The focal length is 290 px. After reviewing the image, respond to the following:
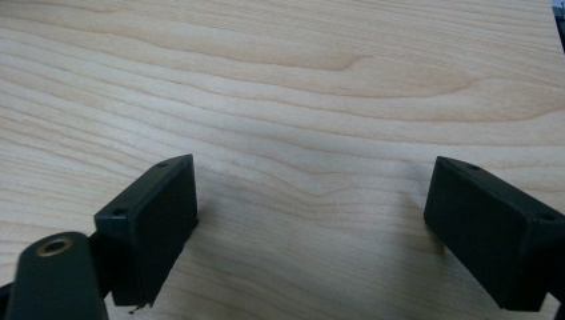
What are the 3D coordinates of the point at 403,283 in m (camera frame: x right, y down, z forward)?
(0.039, 0.039, 0.092)

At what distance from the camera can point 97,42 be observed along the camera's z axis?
14.4 centimetres

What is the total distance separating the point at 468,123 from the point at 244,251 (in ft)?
0.339

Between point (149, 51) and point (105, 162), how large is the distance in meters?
0.061

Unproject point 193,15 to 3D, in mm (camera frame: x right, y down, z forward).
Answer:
(-47, -76, 153)

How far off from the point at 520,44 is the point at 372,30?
0.234 ft

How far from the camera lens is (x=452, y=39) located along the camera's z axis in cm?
14.2

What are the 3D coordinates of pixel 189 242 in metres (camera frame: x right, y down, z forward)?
(-0.031, 0.028, 0.099)

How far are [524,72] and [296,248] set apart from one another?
0.132 m

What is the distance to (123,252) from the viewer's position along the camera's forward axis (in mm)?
61

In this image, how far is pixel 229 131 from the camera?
118 millimetres

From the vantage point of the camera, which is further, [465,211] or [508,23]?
[508,23]

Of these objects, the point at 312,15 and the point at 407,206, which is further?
the point at 312,15

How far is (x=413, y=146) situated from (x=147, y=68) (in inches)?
4.84

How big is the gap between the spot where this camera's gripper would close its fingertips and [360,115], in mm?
36

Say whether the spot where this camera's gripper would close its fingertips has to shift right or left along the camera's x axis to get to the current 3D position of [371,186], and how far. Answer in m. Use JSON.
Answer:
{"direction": "right", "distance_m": 0.024}

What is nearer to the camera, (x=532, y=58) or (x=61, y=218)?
(x=61, y=218)

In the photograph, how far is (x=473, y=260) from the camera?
2.83 inches

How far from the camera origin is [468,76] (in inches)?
5.16

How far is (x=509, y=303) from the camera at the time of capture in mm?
63

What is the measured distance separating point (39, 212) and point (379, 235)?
0.396ft

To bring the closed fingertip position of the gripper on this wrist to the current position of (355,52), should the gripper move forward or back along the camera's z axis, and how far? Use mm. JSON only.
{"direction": "forward", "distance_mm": 26}

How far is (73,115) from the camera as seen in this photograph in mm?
123

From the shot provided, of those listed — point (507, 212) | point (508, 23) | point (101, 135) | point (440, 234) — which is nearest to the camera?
point (507, 212)

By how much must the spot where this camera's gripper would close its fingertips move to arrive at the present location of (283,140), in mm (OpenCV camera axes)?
(-8, -14, 4)

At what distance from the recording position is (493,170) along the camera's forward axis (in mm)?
109

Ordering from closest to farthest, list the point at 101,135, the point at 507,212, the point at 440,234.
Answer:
the point at 507,212 → the point at 440,234 → the point at 101,135
